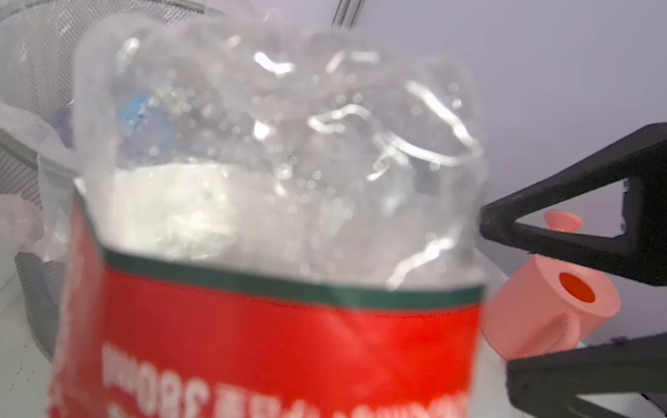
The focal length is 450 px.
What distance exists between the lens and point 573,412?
0.162 m

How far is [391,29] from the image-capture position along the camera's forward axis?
85.5cm

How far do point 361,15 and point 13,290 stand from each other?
0.737 meters

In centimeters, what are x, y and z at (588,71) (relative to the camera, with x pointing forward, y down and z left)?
(69.7, -17.2, -32.0)

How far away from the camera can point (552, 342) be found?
0.606 m

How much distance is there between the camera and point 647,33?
2.128ft

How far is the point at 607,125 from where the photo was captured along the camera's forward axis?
0.703 meters

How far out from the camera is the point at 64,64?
14.53 inches

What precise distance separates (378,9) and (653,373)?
80.6 centimetres

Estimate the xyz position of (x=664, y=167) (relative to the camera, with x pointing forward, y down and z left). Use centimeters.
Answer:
(22.8, -1.7, -13.0)

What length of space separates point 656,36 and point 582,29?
7.5 cm

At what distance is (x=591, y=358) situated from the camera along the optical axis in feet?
0.507

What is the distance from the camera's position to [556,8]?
696 millimetres

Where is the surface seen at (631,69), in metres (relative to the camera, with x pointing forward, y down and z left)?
(0.670, -0.165, -0.353)

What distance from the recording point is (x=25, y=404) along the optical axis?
0.371 m
